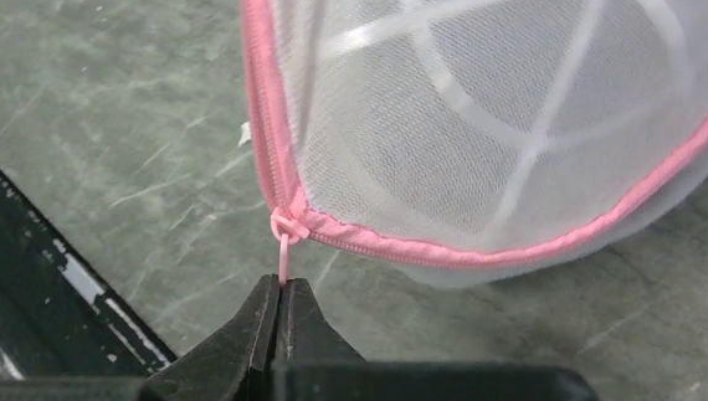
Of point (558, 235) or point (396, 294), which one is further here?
point (396, 294)

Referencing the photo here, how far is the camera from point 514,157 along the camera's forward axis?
137mm

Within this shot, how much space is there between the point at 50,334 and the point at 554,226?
25.7 centimetres

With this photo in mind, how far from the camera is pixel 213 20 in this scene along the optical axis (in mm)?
318

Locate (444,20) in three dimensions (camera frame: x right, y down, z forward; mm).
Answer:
(21, -43, 132)

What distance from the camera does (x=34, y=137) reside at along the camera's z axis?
317 millimetres

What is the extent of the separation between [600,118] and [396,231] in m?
0.057

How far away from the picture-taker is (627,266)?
0.234 meters

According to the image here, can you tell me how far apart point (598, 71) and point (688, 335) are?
0.466 feet

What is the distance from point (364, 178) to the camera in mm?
135

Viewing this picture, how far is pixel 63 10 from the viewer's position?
13.62 inches

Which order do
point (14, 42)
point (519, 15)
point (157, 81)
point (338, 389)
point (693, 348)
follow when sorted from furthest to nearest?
point (14, 42) > point (157, 81) > point (693, 348) > point (519, 15) > point (338, 389)

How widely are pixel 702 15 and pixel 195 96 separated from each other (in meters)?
0.241

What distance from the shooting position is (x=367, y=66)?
13.1 centimetres

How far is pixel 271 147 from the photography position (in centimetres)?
13.4

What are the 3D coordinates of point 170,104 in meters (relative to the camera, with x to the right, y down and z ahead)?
(-0.106, -0.055, 0.305)

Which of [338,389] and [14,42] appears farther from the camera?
[14,42]

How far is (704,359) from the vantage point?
0.717ft

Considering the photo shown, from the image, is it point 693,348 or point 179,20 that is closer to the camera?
point 693,348

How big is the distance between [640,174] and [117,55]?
0.296 meters

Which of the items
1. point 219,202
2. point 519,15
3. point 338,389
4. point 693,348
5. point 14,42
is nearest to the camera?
point 338,389

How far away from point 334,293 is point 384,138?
13.3cm

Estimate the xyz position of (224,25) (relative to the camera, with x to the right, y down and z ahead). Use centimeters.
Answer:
(-7.7, -10.3, 31.5)
